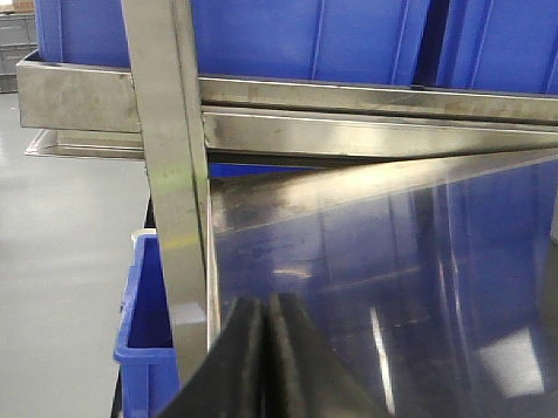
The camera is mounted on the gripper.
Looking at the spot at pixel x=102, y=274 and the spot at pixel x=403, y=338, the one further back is the spot at pixel x=102, y=274.
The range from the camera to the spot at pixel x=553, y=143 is 26.5 inches.
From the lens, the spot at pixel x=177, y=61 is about 23.6 inches away.
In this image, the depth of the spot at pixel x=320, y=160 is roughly 25.3 inches.
